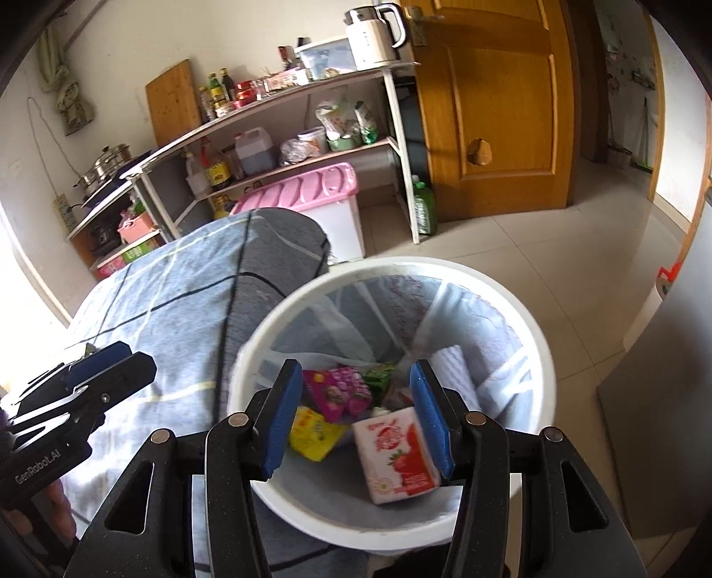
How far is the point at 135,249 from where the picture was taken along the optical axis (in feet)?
3.43

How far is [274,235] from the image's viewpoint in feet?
1.39

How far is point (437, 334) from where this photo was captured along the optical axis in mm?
284

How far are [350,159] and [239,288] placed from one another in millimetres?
1126

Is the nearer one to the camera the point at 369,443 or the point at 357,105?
the point at 369,443

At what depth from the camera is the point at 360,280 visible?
27.3cm

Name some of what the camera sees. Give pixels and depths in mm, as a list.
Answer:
- shelf (313, 85): 676 mm
- trash bin (545, 356): 154 mm
- milk carton (394, 454): 185 mm
- tiled floor (525, 240): 997 mm

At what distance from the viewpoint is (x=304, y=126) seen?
1.12 metres

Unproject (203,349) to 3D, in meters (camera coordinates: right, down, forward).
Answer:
(-0.145, 0.049, 0.234)

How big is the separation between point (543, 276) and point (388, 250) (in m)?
0.65

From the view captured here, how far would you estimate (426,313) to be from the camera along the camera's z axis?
10.99 inches

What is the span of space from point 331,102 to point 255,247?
0.83 metres

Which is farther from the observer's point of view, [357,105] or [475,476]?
[357,105]

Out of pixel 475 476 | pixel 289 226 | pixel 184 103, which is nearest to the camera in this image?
pixel 475 476

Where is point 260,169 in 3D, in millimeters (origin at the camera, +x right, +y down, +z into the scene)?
(-431, -603, 1119)

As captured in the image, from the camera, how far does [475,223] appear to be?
1.14m

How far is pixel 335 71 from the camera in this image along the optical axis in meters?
0.70

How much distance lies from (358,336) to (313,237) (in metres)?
0.27
